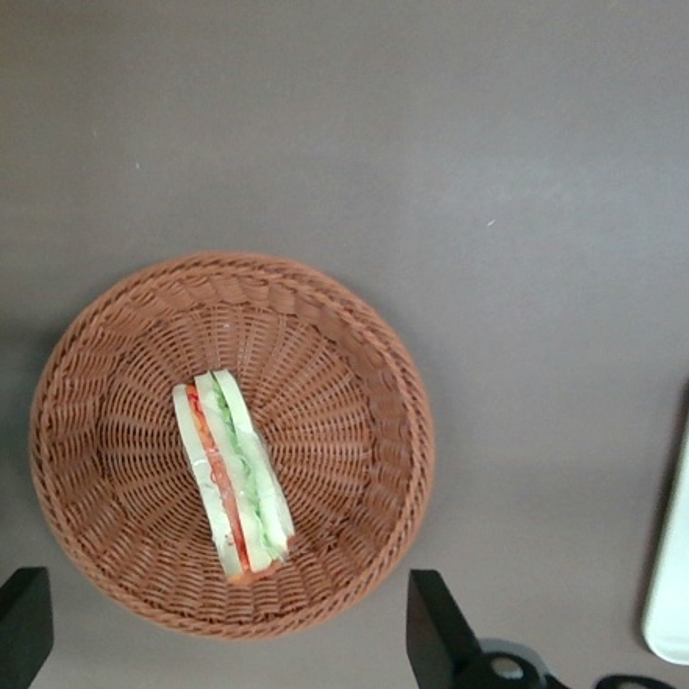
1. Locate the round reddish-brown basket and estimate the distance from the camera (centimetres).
(346, 336), 44.0 cm
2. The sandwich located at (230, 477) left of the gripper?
yes
